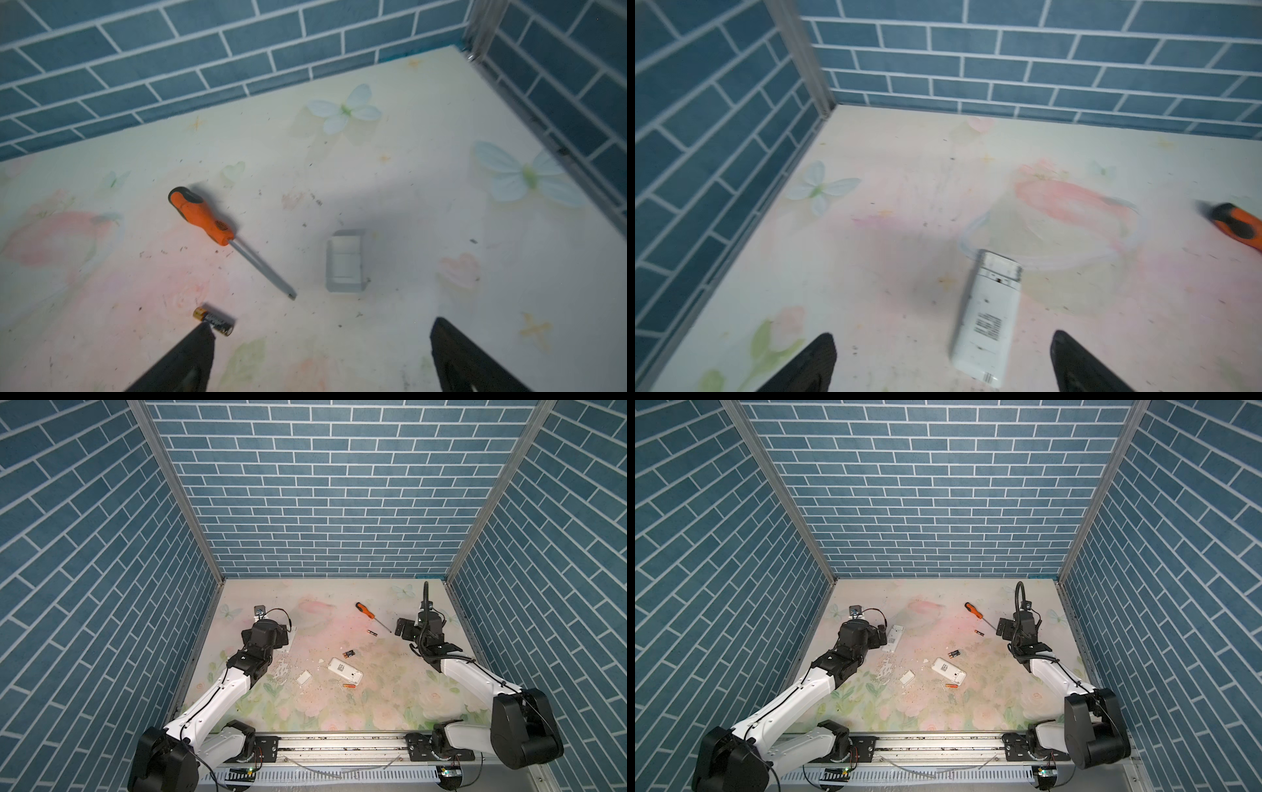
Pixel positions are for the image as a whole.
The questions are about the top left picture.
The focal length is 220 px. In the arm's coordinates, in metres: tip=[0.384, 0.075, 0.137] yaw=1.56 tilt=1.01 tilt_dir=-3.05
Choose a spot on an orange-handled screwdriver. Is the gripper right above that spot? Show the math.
Orange-handled screwdriver: at (203, 216)
Spot straight below the gripper: (339, 339)
Offset right in the picture ≈ -0.150 m
Offset up in the picture ≈ 0.118 m
Picture right, in the arm's axes = (cos(yaw), sin(yaw)) = (cos(1.56), sin(1.56)) = (0.011, 1.000)
Picture up, in the arm's axes = (-sin(yaw), cos(yaw)) = (-1.000, 0.011)
Move = offset right · picture right + offset up · picture up = -0.150 · (0.011, 1.000) + 0.118 · (-1.000, 0.011) = (-0.120, -0.149) m
Goal = tip + move = (0.384, 0.075) + (-0.120, -0.149) = (0.264, -0.074) m
Length of the move = √((-0.120)² + (-0.149)²) = 0.191 m
Lined up (within 0.02 m)? 0.191 ≥ 0.02, so no
